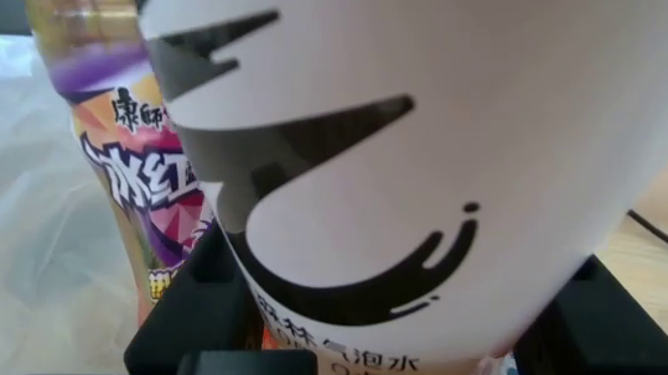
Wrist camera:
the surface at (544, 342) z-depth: 7.7cm.
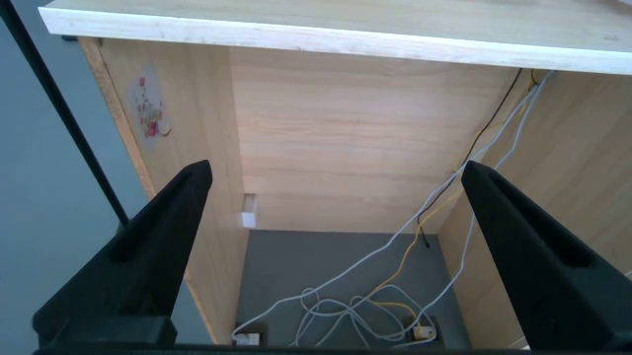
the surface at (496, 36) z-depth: 24.3cm.
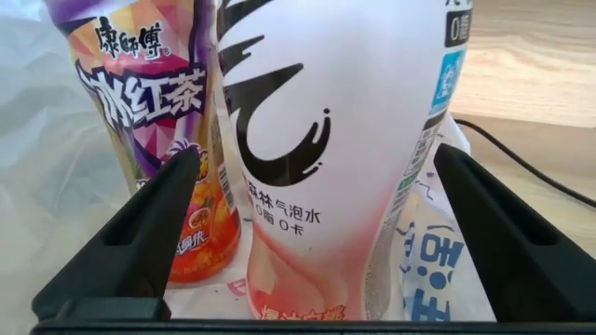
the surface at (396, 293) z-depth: 18.4cm.
